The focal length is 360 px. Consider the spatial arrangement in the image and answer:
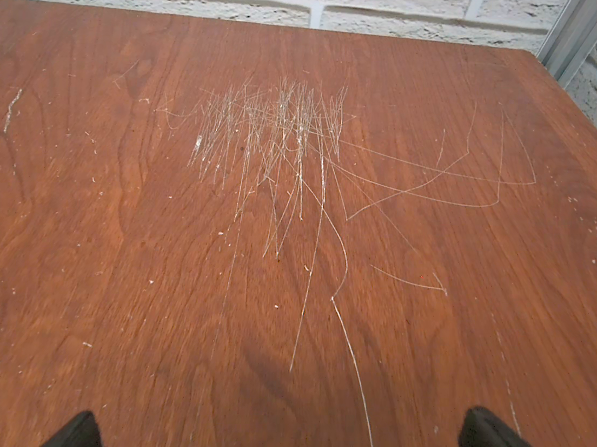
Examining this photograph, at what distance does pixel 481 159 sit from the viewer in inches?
11.66

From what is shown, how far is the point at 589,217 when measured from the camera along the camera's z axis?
269 mm

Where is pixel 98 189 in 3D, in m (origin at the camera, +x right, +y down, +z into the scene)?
(-0.130, -0.021, 0.230)

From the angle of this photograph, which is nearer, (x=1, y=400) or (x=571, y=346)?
(x=1, y=400)

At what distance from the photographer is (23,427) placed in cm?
14.7

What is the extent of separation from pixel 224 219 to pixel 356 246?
0.083m

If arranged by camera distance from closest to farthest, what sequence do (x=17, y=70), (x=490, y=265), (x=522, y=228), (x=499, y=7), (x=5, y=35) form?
1. (x=490, y=265)
2. (x=522, y=228)
3. (x=17, y=70)
4. (x=5, y=35)
5. (x=499, y=7)

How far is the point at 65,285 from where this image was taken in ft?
0.611

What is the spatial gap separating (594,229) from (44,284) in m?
0.348

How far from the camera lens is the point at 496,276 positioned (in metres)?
0.226

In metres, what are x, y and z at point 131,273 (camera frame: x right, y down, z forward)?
(-0.092, 0.026, 0.196)

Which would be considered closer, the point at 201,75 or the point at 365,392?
the point at 365,392

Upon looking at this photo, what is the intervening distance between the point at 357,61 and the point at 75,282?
31.3 centimetres

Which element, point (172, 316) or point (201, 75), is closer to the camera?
point (172, 316)

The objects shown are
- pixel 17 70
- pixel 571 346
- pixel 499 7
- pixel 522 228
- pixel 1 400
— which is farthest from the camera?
pixel 499 7

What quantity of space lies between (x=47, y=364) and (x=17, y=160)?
14.5 cm

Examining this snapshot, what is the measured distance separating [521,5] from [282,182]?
362 mm

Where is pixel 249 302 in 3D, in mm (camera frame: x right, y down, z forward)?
(-27, 39, 195)

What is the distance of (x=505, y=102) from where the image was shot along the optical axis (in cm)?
35.3

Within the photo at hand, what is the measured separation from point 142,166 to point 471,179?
9.42 inches

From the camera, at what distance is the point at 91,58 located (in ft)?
1.050

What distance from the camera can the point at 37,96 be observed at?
11.02 inches

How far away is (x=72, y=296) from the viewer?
0.184 m
